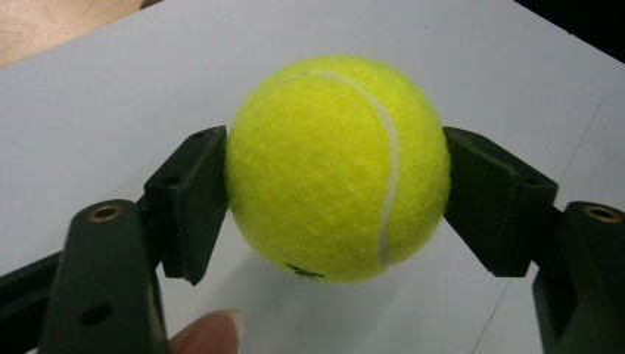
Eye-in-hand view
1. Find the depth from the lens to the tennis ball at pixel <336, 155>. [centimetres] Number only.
8.0
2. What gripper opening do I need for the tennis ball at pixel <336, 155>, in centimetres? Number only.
6.6
